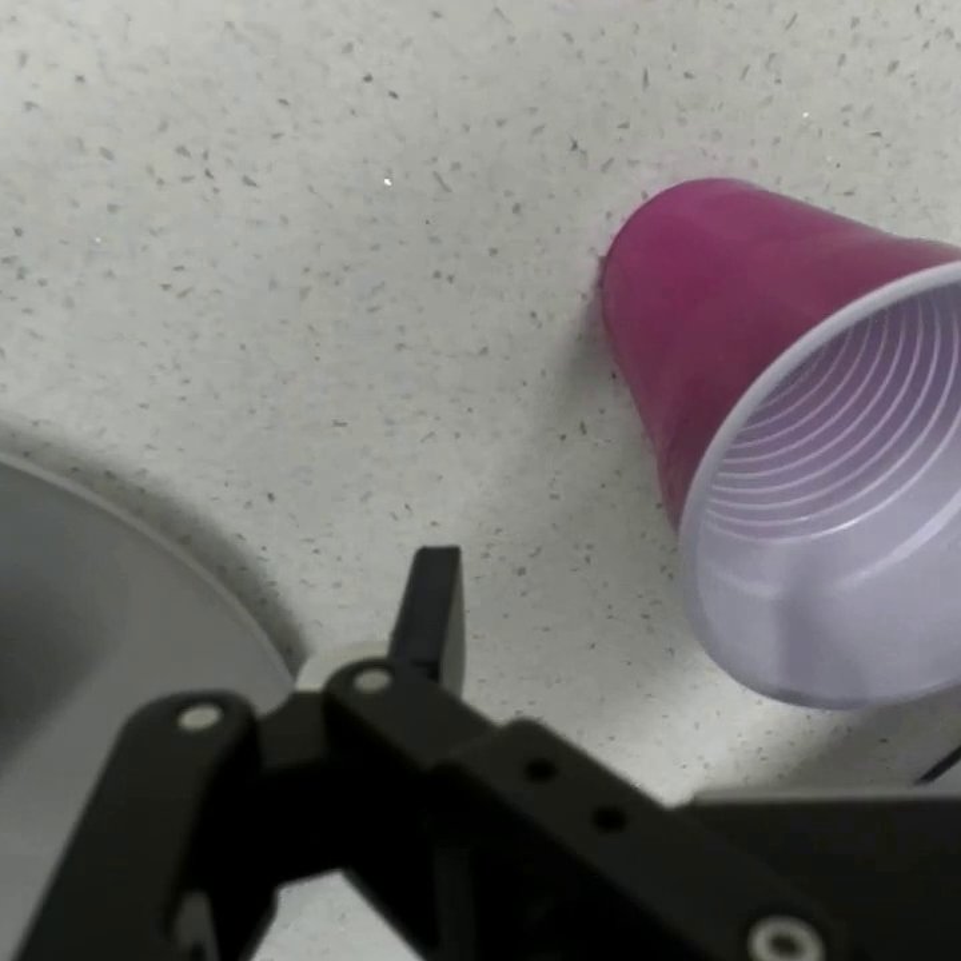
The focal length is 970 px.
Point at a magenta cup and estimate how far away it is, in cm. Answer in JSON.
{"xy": [898, 389], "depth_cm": 22.2}
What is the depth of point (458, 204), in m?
0.245
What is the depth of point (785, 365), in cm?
14.7
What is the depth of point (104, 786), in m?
0.094
